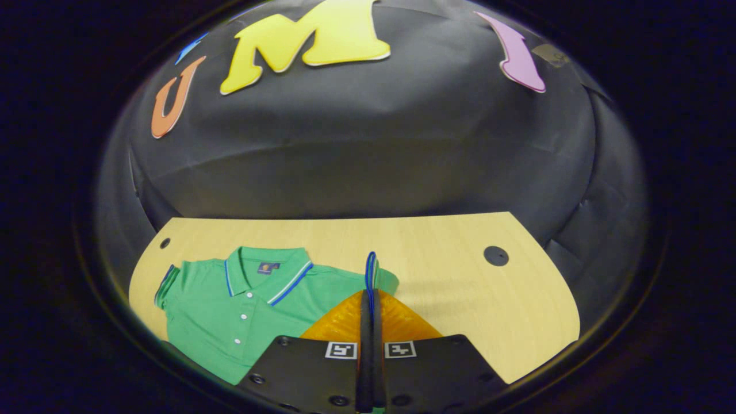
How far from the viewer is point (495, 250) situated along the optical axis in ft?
0.94

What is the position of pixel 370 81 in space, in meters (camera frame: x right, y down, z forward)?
(0.002, -0.238, 0.227)

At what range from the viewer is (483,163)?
31.6 centimetres

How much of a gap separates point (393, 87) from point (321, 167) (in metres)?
0.21

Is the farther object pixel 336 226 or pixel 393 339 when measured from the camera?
pixel 336 226

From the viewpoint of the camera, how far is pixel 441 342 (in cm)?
5.9

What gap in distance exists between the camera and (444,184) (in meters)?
0.35

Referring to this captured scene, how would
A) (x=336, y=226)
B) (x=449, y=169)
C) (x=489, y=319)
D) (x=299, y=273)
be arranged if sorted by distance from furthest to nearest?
(x=336, y=226) → (x=449, y=169) → (x=299, y=273) → (x=489, y=319)

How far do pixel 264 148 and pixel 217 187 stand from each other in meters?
0.20

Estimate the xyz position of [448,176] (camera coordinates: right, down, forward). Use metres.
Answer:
(0.160, -0.081, 0.340)

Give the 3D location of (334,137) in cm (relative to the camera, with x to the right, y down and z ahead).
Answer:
(-5.9, -14.4, 29.1)

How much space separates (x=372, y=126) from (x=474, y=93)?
20.6 cm

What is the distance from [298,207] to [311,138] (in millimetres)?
177

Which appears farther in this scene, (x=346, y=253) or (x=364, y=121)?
(x=346, y=253)

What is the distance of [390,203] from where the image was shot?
0.38 metres

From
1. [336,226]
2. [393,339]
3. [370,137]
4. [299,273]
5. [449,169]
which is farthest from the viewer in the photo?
[336,226]

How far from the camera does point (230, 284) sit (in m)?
0.22

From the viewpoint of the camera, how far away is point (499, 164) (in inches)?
12.27

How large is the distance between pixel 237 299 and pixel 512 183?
0.61 m

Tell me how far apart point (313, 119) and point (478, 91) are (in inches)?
12.00

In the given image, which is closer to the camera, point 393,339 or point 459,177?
point 393,339

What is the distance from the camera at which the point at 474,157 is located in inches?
12.16

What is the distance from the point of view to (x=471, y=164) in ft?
1.05
